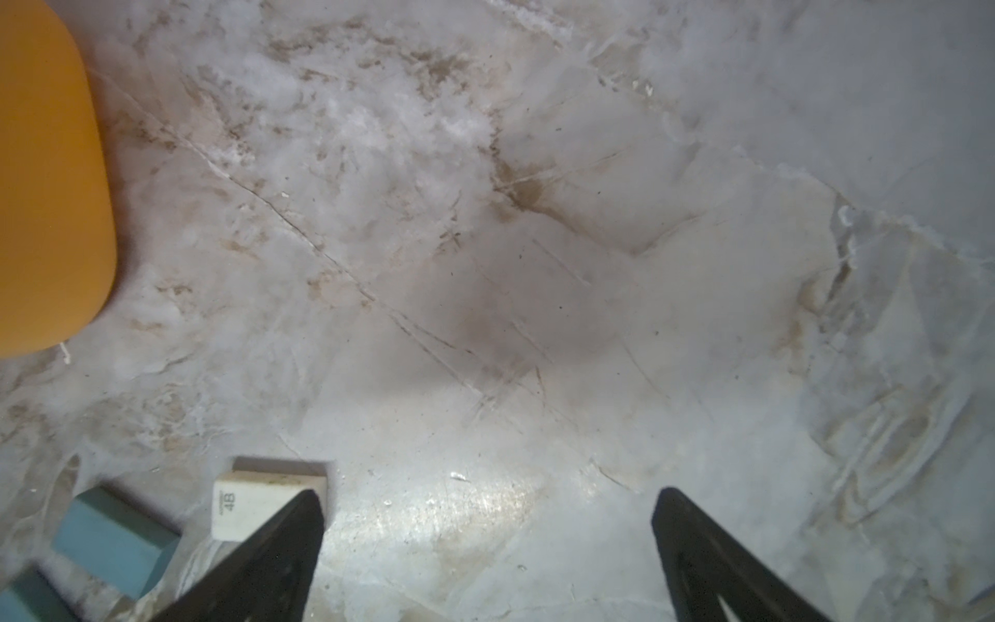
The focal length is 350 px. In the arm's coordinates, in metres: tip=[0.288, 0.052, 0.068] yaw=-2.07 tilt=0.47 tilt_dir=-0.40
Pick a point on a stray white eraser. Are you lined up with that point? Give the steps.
Stray white eraser: at (253, 495)
Going straight down, the gripper lands at: (499, 436)
Offset right in the picture ≈ -0.101 m
Offset up in the picture ≈ -0.021 m
Picture right, in the arm's axes = (cos(yaw), sin(yaw)) = (cos(-2.07), sin(-2.07)) = (-0.479, -0.878)
Picture up, in the arm's axes = (-sin(yaw), cos(yaw)) = (0.878, -0.479)
Move = offset right · picture right + offset up · picture up = -0.101 · (-0.479, -0.878) + (-0.021) · (0.878, -0.479) = (0.030, 0.099) m
Goal = tip + move = (0.288, 0.052) + (0.030, 0.099) = (0.318, 0.151) m
Distance to move = √(0.030² + 0.099²) = 0.103 m
Lined up (within 0.02 m)? 0.103 ≥ 0.02, so no
